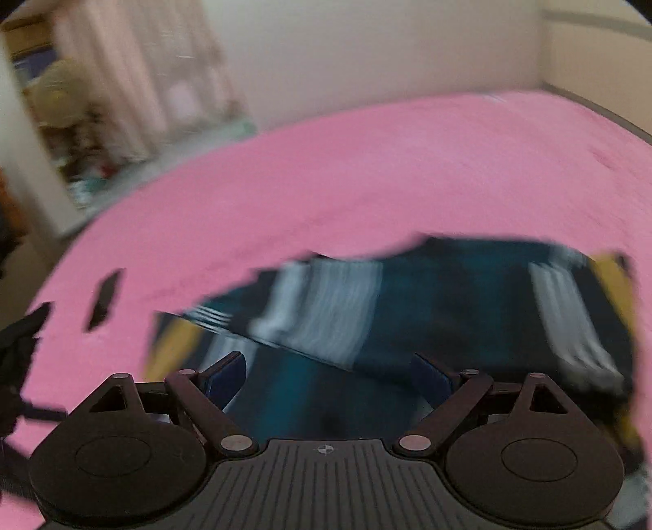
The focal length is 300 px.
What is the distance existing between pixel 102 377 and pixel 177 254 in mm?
252

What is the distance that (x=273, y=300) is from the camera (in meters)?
0.32

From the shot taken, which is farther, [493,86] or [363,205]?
[493,86]

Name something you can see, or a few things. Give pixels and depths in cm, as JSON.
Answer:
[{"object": "black rectangle", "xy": [104, 300], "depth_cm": 46.9}, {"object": "curtain", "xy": [143, 102], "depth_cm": 137.3}, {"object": "sweater", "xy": [408, 310], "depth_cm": 25.7}]

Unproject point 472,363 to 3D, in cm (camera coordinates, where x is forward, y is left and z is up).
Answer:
(20.4, -10.8, -6.0)

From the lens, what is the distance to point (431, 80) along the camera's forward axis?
817 millimetres

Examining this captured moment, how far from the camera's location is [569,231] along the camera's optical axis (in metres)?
0.27

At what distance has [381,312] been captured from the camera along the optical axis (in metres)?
0.26

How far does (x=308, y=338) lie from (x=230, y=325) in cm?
9.4

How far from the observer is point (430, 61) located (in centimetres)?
77.0

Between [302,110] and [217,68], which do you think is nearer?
[302,110]

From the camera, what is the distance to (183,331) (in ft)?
1.03

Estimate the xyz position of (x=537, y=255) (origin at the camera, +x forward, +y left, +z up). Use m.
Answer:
(0.254, -0.211, 0.029)

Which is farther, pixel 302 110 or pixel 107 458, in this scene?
pixel 302 110

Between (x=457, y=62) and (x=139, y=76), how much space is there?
5.772 feet

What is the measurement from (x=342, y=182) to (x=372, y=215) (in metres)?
0.13

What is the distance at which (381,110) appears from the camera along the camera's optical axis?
76.3cm

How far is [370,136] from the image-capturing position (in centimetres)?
61.4
